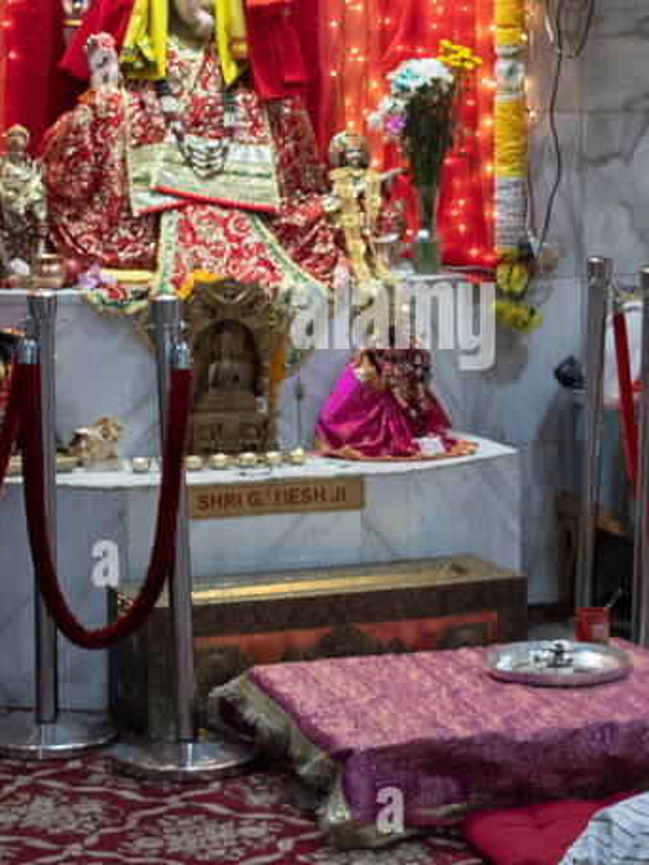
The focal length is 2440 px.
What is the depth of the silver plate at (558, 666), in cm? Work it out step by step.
Endpoints: (486, 660), (630, 666)
Real size ≈ 38.1 cm
Size in the image = sqrt((630 - 486)^2 + (666 - 660)^2) = 144 px
Depth = focal length * real size / size in the image = 2440 * 38.1 / 144 = 645.6 cm
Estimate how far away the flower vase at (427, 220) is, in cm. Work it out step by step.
Endpoints: (440, 165), (420, 274)
Real size ≈ 38.7 cm
Size in the image = sqrt((440 - 420)^2 + (274 - 165)^2) = 111 px
Depth = focal length * real size / size in the image = 2440 * 38.7 / 111 = 850.7 cm
